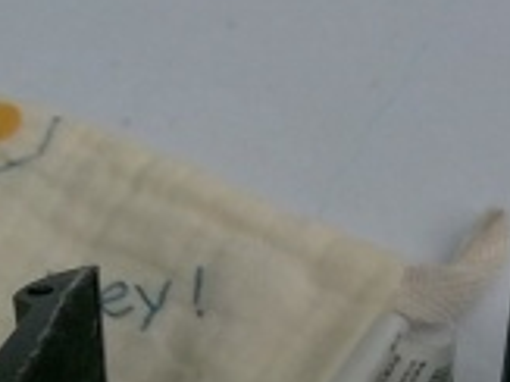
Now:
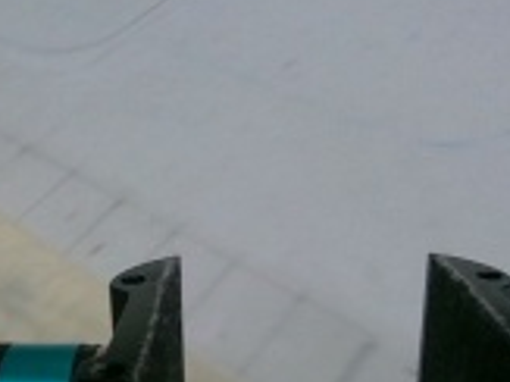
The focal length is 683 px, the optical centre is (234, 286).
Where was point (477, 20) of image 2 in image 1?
[218, 88]
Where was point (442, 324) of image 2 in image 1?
on the gripper
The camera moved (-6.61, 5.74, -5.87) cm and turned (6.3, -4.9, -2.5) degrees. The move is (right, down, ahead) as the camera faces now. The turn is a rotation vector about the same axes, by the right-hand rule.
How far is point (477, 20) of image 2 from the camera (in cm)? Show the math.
Same point in image 1: (218, 88)
Lens distortion: small
Without the rotation = (218, 88) rotated by (-6.3, 4.9, 2.5) degrees = (283, 168)
Disparity in x = 283 - 477 = -194 px
Pixels from centre = 283 - 234 = 49 px
Depth = (focal length · move right - pixels from centre · move ahead) / disparity = (683 · (-6.61) - 49 · (-5.87)) / (-194) = (-4514.63 - (-287.63)) / (-194) = -4227 / (-194) = 21.8 cm
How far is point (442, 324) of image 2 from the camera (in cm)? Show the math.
Same point in image 1: it moves with the camera, so can't triangulate
Depth ≈ 9.8 cm
